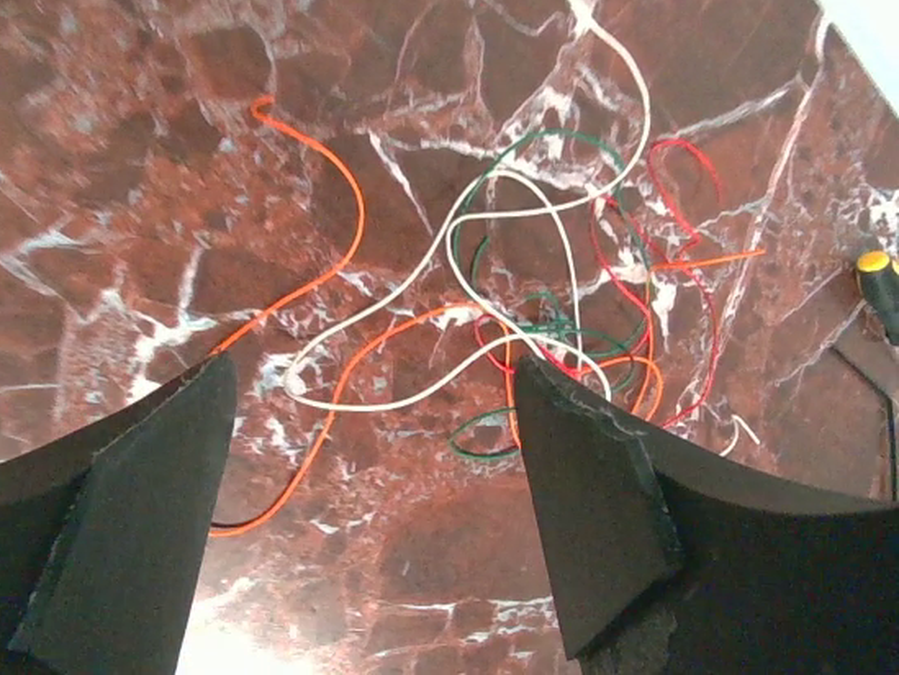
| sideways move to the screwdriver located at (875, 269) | 33 centimeters to the right |
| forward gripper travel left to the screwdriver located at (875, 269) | 19 centimeters |
